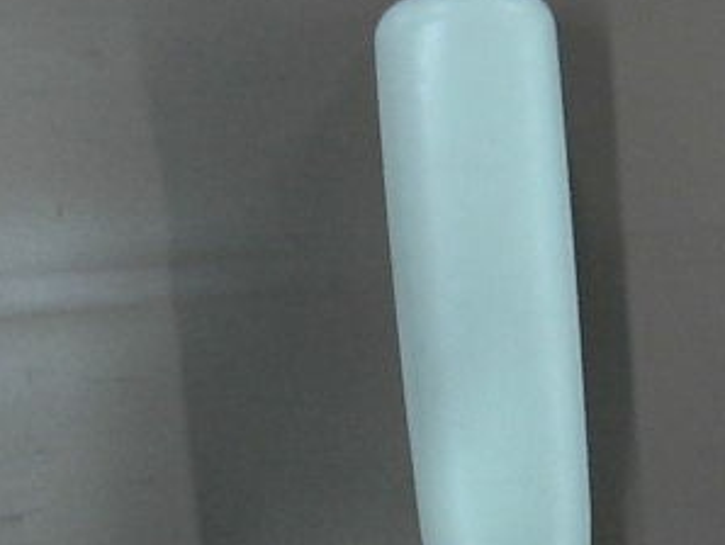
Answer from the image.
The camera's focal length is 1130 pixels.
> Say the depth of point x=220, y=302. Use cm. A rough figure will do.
30
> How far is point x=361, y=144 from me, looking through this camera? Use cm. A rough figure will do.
30
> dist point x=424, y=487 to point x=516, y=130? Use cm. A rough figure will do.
8
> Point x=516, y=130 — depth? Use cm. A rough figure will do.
24
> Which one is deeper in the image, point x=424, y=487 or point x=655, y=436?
point x=655, y=436
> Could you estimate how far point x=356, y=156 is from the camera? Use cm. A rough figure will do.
30
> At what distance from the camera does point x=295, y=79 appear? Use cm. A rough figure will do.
30
